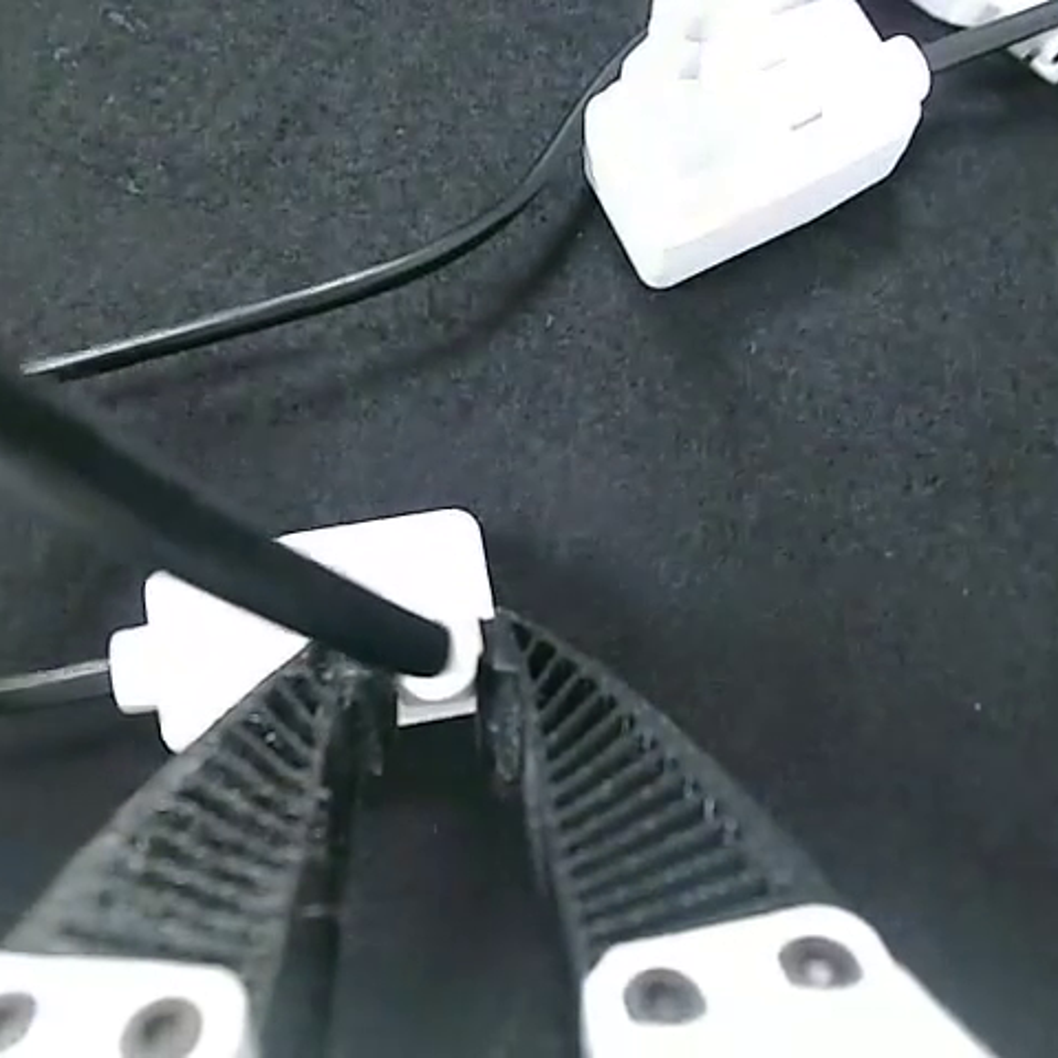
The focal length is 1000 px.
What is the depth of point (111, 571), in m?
0.163
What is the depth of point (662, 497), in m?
0.163
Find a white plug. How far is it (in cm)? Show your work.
Position in the image: (750, 115)
Edge pixels: (592, 180), (878, 37)
Size in pixels = √((878 - 592)² + (180 - 37)²) = 320 px
True size ≈ 4.9 cm
Depth = focal length · true size / size in pixels = 1000 · 4.9 / 320 = 15.3 cm
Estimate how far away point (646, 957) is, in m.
0.076
